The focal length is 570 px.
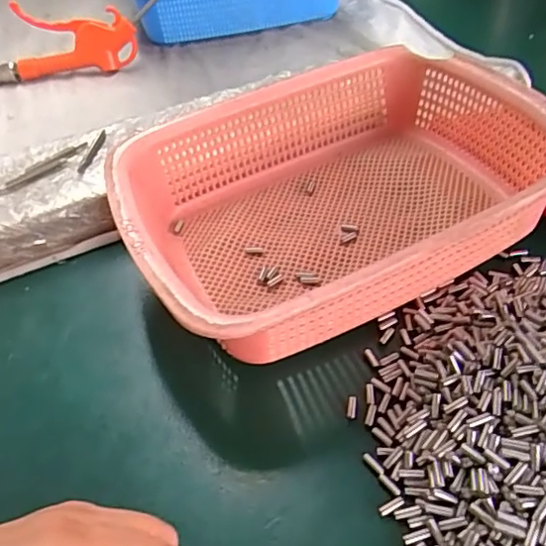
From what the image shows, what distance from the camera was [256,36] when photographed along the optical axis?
69.6 centimetres

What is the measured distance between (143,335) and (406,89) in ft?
0.99

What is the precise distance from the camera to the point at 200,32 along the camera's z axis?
0.72 metres

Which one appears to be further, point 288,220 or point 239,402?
point 288,220

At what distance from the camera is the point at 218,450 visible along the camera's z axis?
13.50 inches

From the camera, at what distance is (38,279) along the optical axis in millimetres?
435

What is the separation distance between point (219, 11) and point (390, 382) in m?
0.54

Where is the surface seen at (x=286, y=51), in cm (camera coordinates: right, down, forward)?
(1.7, -26.7, 67.6)

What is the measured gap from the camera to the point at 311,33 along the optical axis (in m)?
0.70

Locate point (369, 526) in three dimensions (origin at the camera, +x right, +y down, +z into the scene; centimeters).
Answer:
(4.8, 12.5, 28.7)

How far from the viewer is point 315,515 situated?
0.973 ft

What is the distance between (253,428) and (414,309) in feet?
0.41

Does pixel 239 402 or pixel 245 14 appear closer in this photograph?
pixel 239 402

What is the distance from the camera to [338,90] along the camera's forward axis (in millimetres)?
472

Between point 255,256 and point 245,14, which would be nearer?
point 255,256

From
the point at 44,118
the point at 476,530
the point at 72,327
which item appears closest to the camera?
the point at 476,530

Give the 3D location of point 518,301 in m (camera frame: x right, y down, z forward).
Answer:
(0.152, 0.018, 0.350)

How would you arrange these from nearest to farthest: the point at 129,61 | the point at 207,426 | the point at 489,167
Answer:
the point at 207,426
the point at 489,167
the point at 129,61

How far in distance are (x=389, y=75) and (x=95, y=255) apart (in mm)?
287

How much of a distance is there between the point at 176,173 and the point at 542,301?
27.9cm

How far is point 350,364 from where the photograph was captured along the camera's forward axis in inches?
13.88

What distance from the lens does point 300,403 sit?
0.35 metres

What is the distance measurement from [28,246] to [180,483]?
0.738 feet
